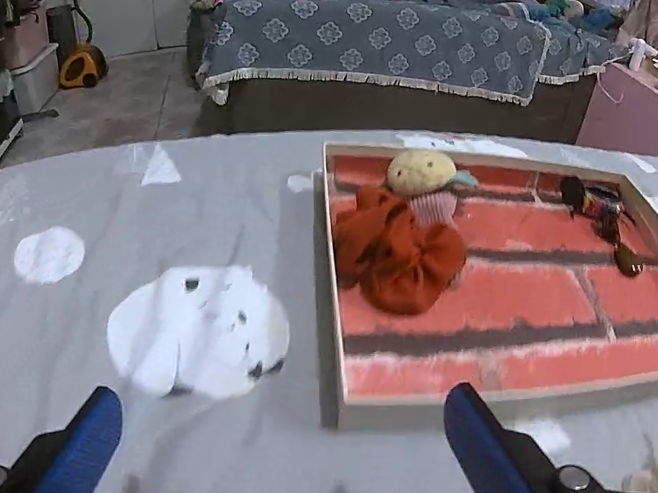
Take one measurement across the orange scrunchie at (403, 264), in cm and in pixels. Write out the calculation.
True size ≈ 8.2 cm
Edge pixels: (334, 222), (447, 287)
Size in pixels = √((447 − 334)² + (287 − 222)²) = 130 px
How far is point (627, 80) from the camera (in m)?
1.293
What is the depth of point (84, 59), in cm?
250.4
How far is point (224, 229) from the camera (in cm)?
32.0
